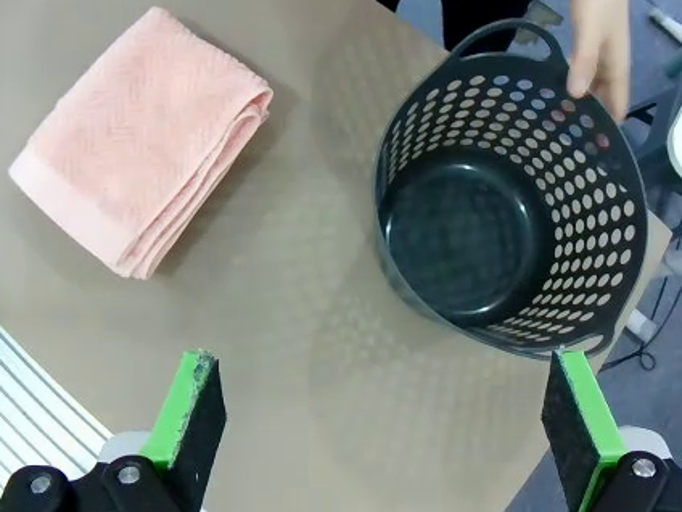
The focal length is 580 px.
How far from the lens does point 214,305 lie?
62.3cm

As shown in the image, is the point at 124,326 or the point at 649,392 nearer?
the point at 124,326

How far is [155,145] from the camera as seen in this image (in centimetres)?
58.4

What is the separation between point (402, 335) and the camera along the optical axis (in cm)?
63.1

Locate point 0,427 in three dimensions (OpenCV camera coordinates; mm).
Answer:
(-490, 254, 718)

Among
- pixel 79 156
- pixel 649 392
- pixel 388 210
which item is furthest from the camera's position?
pixel 649 392

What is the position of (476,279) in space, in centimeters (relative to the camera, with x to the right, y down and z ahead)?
(15.2, 2.7, 64.2)

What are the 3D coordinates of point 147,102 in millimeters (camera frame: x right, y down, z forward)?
(-210, -163, 589)

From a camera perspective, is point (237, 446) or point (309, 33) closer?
point (237, 446)

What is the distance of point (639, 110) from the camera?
1447mm

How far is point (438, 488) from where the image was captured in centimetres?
60.9

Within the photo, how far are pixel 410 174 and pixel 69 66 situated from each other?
444 mm

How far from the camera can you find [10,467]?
2.326 ft

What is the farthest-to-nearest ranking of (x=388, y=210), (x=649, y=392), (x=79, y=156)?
(x=649, y=392), (x=388, y=210), (x=79, y=156)

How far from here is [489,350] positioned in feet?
2.08

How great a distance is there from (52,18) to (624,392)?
65.65 inches

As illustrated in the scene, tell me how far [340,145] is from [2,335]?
0.55 m

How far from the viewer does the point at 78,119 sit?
583 mm

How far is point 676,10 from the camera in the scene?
5.669 feet

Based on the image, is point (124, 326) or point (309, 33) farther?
point (309, 33)

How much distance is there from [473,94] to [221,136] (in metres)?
0.26

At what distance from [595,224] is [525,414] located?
23.5cm

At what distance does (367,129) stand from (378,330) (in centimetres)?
23.0
